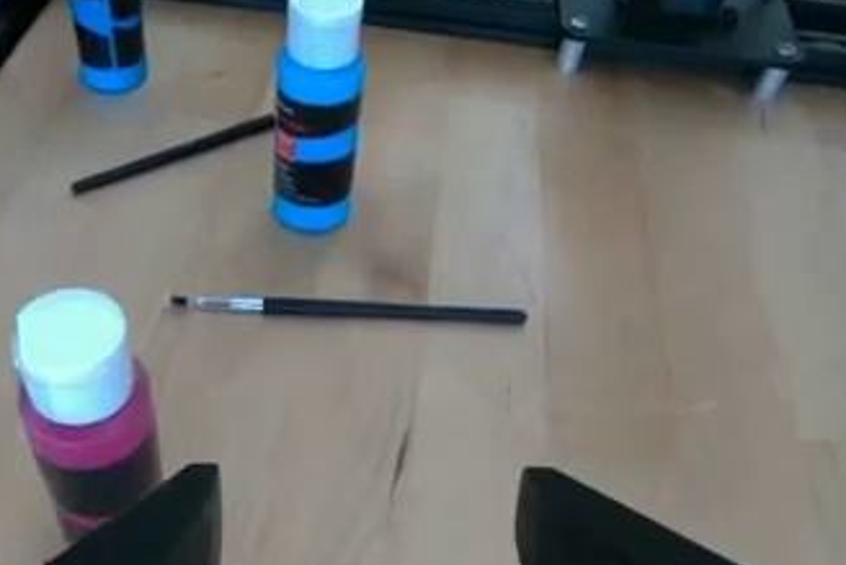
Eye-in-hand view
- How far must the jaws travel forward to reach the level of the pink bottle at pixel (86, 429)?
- 91 millimeters
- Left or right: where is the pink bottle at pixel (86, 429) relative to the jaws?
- left
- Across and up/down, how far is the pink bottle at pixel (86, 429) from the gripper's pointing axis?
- left: 63 millimeters; down: 33 millimeters
